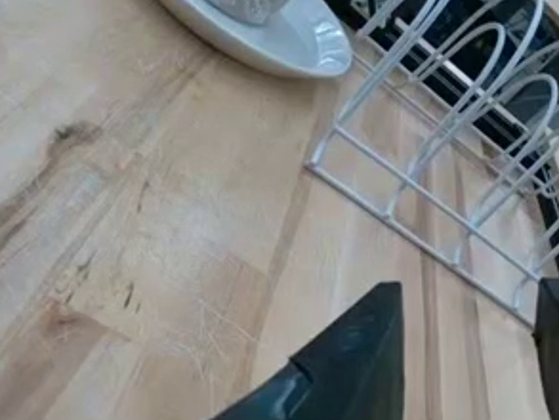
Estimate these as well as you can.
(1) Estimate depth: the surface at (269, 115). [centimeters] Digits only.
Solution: 48.0
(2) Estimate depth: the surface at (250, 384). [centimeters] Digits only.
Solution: 29.8
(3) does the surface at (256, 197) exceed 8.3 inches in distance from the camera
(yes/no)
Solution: yes
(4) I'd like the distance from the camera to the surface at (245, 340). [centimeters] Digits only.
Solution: 31.5
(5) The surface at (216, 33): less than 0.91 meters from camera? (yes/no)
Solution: yes
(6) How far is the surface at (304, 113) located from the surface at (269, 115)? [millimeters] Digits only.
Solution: 47
